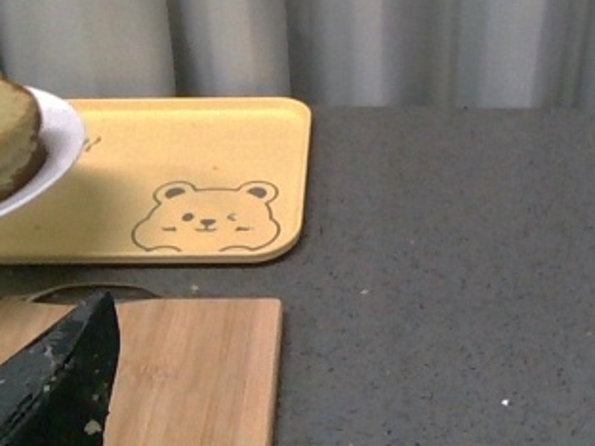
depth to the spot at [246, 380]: 0.422 m.
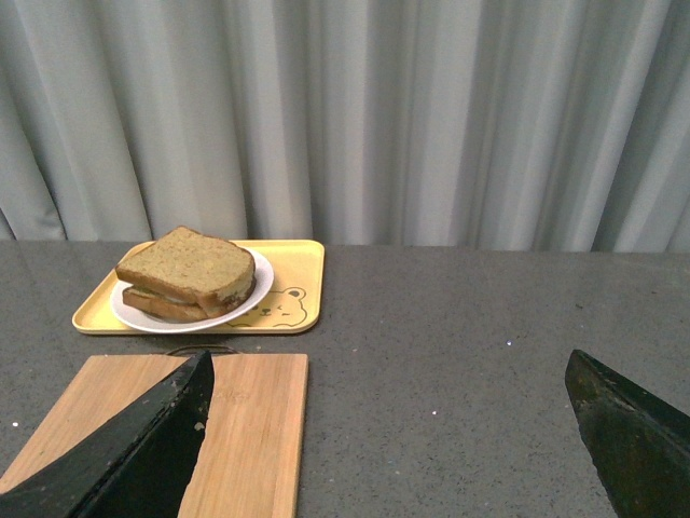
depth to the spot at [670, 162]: 0.624 m.
